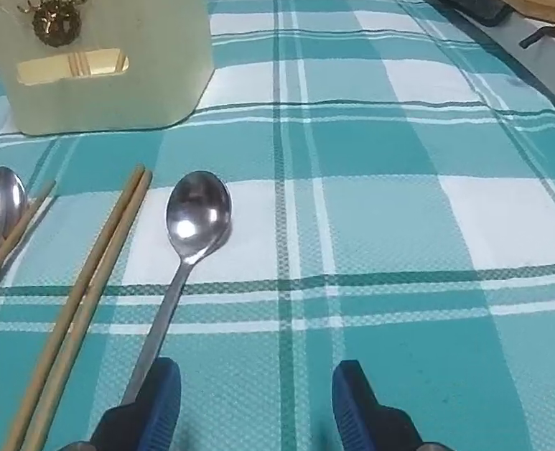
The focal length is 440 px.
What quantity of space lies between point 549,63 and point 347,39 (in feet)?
0.674

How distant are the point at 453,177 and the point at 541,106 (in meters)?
0.166

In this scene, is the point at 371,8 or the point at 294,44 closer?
the point at 294,44

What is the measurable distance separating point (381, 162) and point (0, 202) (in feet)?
0.763

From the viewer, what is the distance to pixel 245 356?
173 millimetres

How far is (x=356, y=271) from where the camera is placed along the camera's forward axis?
0.205 meters

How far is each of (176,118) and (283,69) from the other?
0.383 ft

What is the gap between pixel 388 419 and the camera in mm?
90

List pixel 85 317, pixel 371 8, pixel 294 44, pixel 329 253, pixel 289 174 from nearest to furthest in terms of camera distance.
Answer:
pixel 85 317, pixel 329 253, pixel 289 174, pixel 294 44, pixel 371 8

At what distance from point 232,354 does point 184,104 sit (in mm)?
201

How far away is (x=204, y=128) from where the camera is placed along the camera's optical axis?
0.989ft

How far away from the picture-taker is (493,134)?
29.3cm

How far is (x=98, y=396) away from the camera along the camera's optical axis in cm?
15.8

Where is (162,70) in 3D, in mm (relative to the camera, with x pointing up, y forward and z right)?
(106, 279, -76)

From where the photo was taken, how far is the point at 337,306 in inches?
7.50

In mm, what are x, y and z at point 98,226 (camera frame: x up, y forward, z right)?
(0, 232, -100)

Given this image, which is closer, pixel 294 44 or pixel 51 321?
pixel 51 321

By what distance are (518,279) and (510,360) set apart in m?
0.049

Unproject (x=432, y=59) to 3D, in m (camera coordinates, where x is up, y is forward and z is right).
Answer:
(0.163, 0.392, 0.152)

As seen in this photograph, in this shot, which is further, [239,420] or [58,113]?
[58,113]

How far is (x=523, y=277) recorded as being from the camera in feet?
0.647

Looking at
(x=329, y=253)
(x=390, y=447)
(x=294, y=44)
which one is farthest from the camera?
(x=294, y=44)

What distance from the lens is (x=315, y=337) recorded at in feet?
0.588
